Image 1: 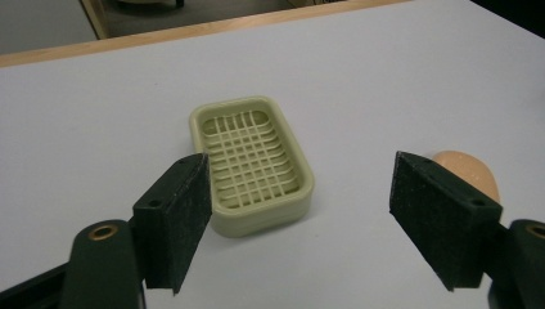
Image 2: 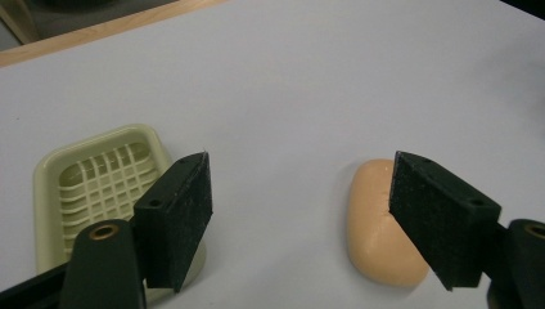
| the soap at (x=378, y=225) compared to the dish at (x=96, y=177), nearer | soap |
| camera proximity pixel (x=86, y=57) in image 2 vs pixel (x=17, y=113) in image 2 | pixel (x=17, y=113) in image 2 |
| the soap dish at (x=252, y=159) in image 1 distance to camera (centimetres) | 25.4 |
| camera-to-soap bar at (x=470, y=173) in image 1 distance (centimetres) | 23.7 |
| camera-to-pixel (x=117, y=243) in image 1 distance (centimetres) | 6.1 |
